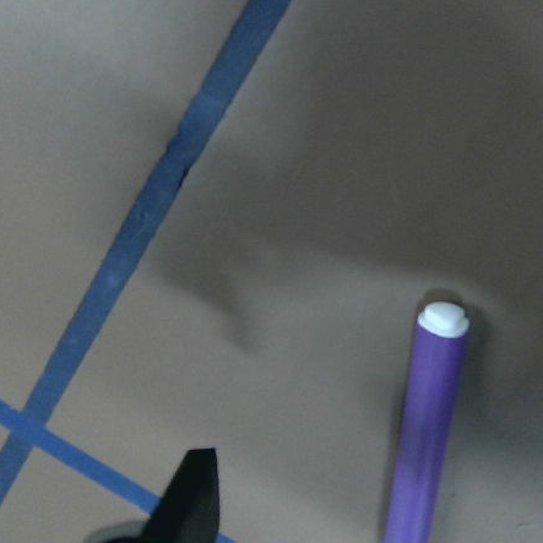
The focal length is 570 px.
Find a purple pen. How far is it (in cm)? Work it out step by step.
Pixel: (443, 325)
Endpoints: (402, 420), (449, 428)
Apparent size = √((449 − 402)² + (428 − 420)²) = 48 px
Actual size ≈ 1.5 cm
Distance from the camera = focal length × actual size / apparent size = 570 × 1.5 / 48 = 17.8 cm
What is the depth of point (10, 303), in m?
0.192
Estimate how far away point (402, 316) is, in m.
0.179
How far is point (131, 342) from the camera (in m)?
0.192
